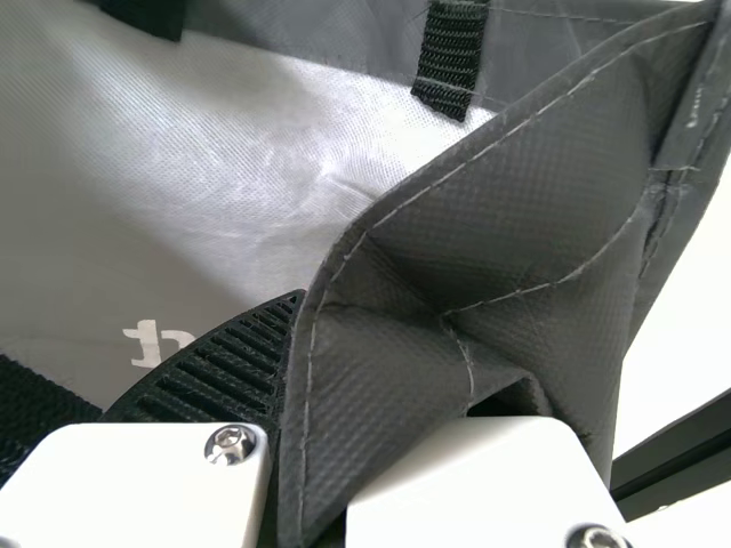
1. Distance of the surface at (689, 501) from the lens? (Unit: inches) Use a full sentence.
In this image, the depth of the surface at (689, 501) is roughly 12.1 inches.
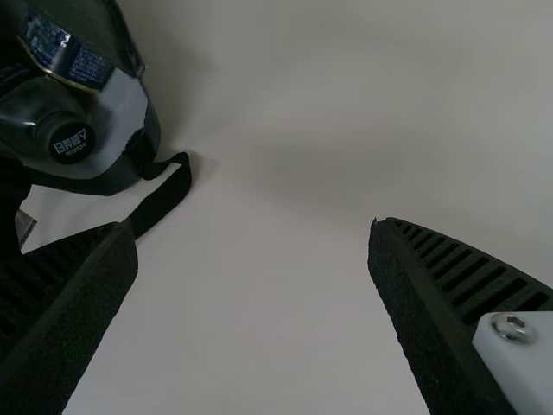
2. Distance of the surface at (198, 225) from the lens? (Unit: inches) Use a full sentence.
In this image, the depth of the surface at (198, 225) is roughly 10.4 inches.
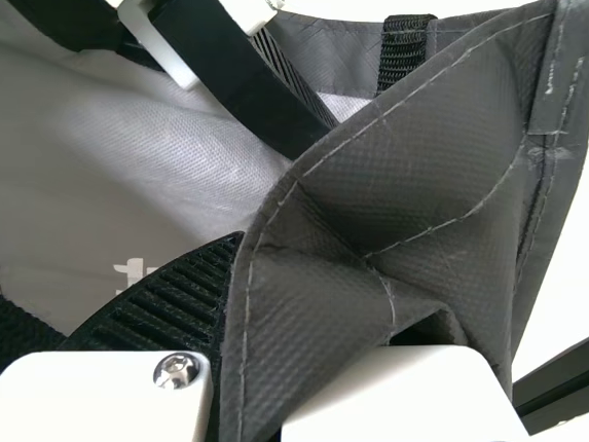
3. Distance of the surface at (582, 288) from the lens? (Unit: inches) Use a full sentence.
In this image, the depth of the surface at (582, 288) is roughly 10.8 inches.
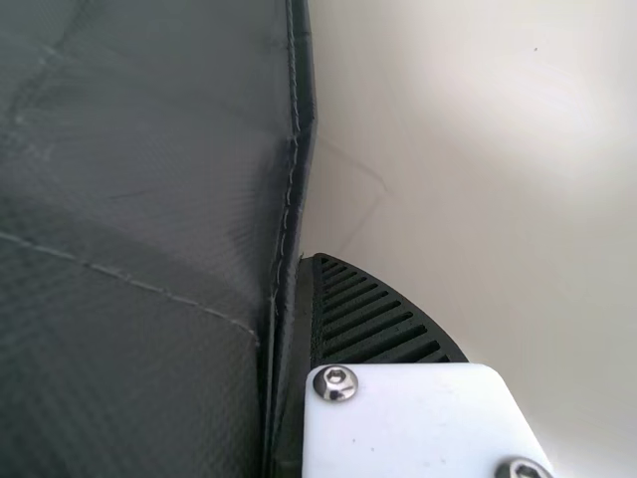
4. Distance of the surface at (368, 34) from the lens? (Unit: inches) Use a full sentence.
In this image, the depth of the surface at (368, 34) is roughly 7.2 inches.
